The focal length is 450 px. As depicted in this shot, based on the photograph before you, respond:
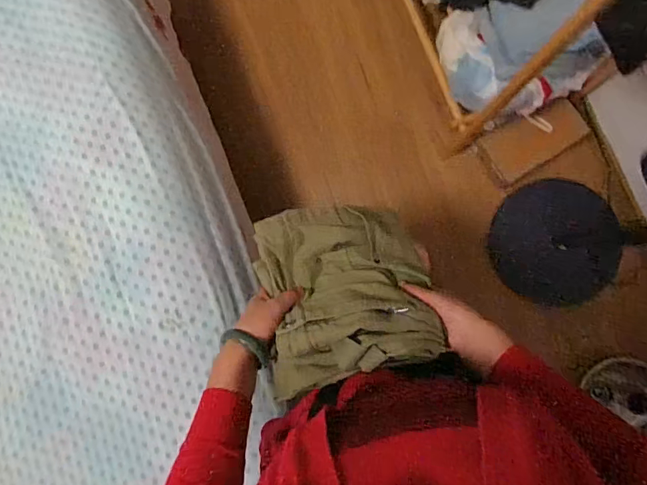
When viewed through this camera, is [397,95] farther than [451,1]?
Yes

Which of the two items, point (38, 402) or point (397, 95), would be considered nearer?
point (38, 402)

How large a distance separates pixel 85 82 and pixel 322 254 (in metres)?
0.61

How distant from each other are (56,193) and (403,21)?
3.731 feet

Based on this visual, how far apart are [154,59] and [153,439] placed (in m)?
0.76

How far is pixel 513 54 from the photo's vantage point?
3.413 feet

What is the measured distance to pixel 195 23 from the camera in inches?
58.92

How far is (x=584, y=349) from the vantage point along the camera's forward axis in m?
1.32

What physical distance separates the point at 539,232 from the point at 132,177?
1.16 m

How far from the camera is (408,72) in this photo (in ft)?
4.61

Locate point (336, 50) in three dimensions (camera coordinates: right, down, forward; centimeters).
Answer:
(4.5, -63.1, 146.3)

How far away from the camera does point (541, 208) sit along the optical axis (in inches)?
54.05

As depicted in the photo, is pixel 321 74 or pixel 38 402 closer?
pixel 38 402

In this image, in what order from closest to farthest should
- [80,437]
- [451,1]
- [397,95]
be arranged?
[80,437]
[451,1]
[397,95]

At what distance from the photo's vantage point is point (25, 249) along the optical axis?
2.899 feet

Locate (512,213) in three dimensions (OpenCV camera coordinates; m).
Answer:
(0.602, -0.092, 1.419)

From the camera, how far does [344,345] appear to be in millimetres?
553

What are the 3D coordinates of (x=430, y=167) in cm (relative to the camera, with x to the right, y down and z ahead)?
(33.1, -23.1, 137.9)

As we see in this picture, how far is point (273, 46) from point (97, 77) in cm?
76.9

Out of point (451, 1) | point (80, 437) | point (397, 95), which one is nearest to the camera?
point (80, 437)

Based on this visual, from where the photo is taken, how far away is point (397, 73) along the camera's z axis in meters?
1.41

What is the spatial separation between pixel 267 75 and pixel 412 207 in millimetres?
648

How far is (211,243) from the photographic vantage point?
919mm
